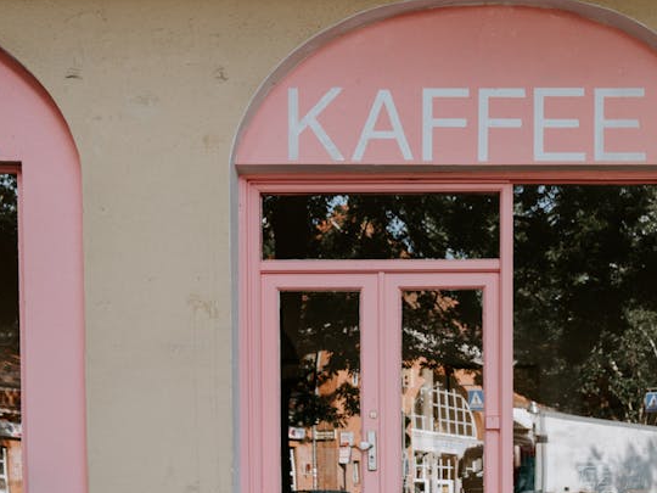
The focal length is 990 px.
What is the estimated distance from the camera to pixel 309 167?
20.9ft

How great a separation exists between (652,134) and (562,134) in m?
0.56

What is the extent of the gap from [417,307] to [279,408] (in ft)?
3.58

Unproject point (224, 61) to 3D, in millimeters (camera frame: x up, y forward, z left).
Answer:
(1120, 6331, 594)

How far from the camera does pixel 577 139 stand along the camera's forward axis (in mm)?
5987

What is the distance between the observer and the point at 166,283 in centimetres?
637

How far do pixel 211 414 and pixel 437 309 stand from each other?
153cm

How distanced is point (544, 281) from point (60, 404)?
3107 mm

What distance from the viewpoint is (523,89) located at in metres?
6.06

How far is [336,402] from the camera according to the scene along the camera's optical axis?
21.3ft

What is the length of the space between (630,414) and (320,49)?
9.95ft

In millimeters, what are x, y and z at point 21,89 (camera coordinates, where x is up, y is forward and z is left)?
(962, 6702, 1836)

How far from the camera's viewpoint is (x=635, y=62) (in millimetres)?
5917

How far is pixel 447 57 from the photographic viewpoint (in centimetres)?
617

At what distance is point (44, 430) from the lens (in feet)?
21.7

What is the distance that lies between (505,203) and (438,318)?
857 mm

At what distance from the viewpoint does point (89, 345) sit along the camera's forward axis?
6.44 meters

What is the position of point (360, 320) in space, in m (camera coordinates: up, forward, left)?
(-0.48, 6.48, -0.22)
